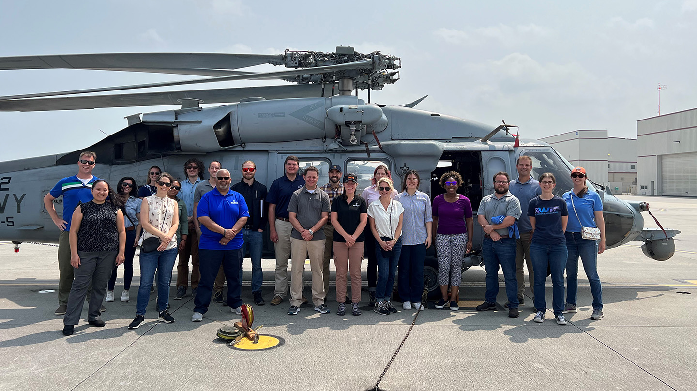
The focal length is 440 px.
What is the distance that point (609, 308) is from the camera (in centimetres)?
627

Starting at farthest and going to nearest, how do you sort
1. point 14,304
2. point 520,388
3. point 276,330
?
point 14,304 → point 276,330 → point 520,388

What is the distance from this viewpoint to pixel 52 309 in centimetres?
619

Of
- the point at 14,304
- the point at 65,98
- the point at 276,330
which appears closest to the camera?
the point at 276,330

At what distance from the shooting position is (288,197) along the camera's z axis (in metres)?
6.21

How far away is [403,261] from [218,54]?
417 centimetres

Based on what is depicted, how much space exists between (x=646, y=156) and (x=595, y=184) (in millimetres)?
64714

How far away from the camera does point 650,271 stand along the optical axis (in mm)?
9234

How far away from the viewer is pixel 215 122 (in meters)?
7.11

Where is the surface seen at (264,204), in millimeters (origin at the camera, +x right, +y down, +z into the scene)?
(-1244, 140, 6535)

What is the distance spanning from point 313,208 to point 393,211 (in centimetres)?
107

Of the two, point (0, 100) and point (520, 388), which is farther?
point (0, 100)

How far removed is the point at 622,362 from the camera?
424 centimetres

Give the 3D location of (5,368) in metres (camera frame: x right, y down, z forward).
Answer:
(-3.16, 1.60, 4.07)

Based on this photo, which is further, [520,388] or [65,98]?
[65,98]

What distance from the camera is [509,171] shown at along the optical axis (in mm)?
7195

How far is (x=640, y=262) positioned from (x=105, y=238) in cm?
1126

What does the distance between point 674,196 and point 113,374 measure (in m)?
67.3

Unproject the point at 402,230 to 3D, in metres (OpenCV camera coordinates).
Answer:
(0.74, 0.48, 6.08)

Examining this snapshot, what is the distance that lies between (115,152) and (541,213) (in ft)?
22.3

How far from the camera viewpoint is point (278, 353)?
4.48 metres

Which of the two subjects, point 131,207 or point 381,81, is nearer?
point 131,207

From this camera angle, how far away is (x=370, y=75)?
723cm
